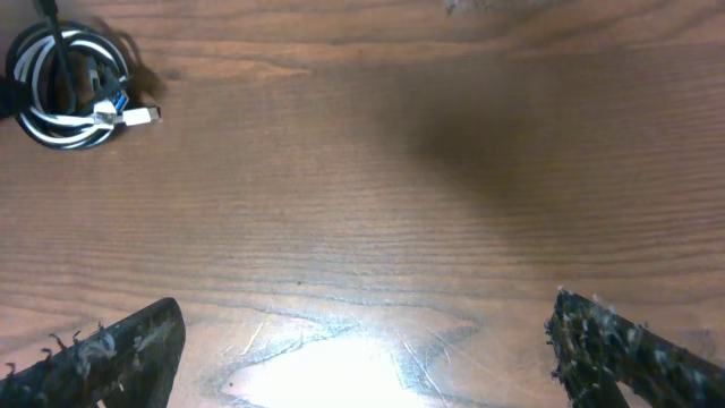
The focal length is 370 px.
viewer distance to the spot at pixel x=692, y=141 (cm) = 22.7
the spot at pixel x=452, y=254 depth estimate (cm) = 24.1
the spot at pixel x=235, y=41 camera depth (cm) = 27.9
